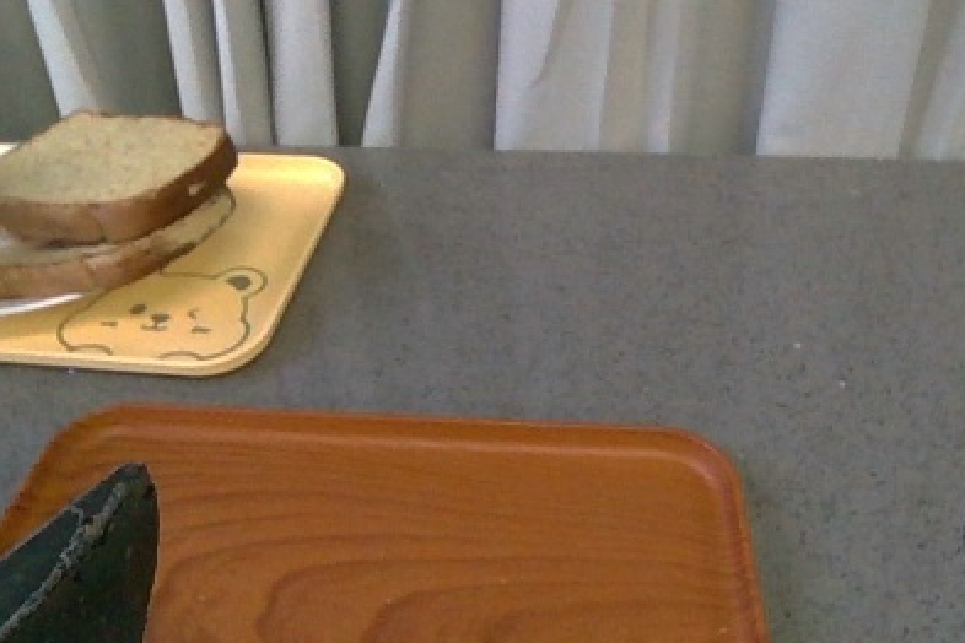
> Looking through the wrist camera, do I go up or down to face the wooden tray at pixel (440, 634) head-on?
down
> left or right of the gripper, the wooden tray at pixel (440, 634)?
left
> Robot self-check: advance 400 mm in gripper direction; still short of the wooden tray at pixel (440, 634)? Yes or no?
no
